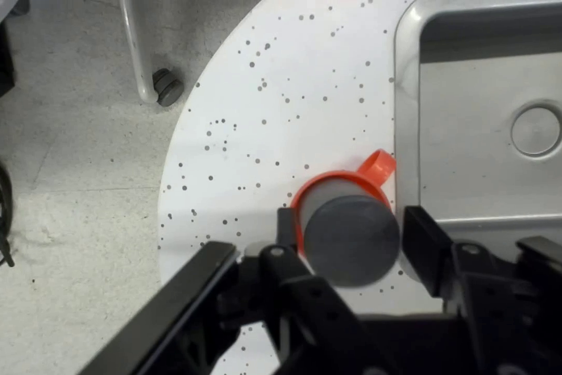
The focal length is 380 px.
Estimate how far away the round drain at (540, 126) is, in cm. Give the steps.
Real size: about 3.8 cm
Edge pixels: (518, 149), (554, 113)
Apparent size = sqrt((554 - 518)^2 + (149 - 113)^2) = 51 px
Depth = focal length * real size / apparent size = 380 * 3.8 / 51 = 28.3 cm
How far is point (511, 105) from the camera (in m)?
0.293
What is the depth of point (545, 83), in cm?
29.0
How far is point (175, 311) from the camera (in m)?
0.095
